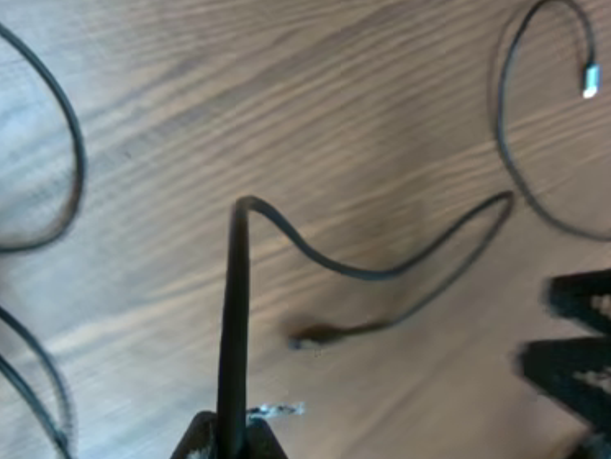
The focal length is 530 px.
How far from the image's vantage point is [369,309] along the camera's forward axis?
0.406 metres

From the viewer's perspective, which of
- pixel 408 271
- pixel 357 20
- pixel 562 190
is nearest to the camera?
pixel 357 20

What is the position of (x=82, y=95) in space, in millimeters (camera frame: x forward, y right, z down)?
(267, -116, -70)

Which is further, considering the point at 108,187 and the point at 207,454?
the point at 108,187

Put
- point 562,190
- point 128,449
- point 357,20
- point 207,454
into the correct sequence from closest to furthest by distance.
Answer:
point 207,454 < point 128,449 < point 357,20 < point 562,190

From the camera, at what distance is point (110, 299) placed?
0.286m

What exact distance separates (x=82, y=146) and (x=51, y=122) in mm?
19

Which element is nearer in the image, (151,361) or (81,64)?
(81,64)

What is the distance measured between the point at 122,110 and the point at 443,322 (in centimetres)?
31.1

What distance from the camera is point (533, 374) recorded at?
22.2 centimetres

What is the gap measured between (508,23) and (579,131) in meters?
0.145

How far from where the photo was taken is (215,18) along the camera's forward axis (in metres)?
0.308

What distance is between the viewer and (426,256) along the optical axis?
437 millimetres

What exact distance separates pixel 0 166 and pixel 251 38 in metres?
0.163

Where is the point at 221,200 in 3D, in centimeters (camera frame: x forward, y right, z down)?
(32.2, -5.1, -1.7)

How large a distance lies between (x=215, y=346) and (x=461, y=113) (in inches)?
10.56

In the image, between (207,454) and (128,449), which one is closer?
(207,454)

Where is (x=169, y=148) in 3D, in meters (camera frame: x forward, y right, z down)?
(0.299, -0.078, -0.046)

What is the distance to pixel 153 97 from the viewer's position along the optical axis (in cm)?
29.0

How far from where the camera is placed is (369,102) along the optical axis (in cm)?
38.5

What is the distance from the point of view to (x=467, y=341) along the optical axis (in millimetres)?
481

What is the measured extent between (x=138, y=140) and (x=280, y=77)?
10.3 cm

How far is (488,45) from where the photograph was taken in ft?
1.490
